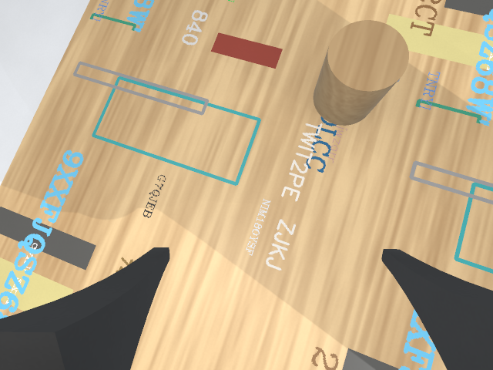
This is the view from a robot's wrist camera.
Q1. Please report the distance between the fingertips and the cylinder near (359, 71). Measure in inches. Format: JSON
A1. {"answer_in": 2.9}

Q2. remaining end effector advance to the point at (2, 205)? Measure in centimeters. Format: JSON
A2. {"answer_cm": 4.7}

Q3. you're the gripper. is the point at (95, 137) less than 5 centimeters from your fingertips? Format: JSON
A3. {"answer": false}

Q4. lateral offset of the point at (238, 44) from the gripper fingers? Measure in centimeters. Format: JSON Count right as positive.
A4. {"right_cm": -1.5}

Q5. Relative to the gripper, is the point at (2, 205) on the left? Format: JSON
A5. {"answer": true}

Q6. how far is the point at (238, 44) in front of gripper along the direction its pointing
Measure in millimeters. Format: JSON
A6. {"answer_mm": 76}

